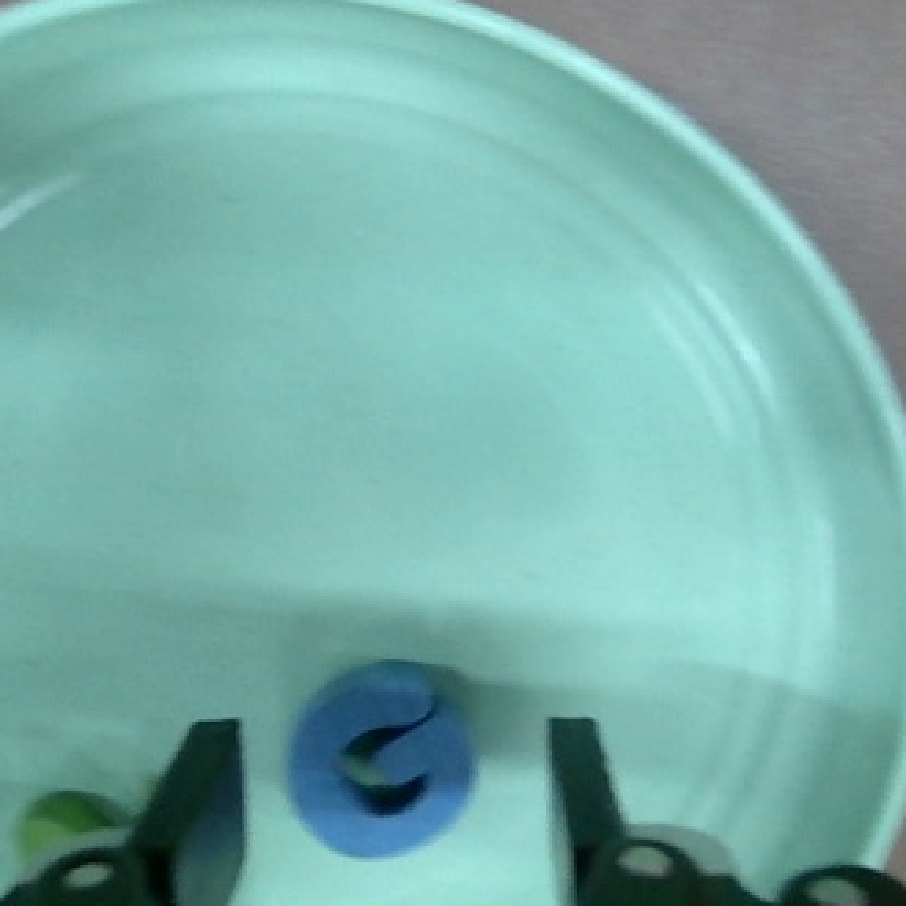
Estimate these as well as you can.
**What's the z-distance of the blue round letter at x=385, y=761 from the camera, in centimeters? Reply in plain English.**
Roughly 17.8 centimetres.

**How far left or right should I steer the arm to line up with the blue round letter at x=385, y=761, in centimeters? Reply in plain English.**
0.2 centimetres to the left, more or less.

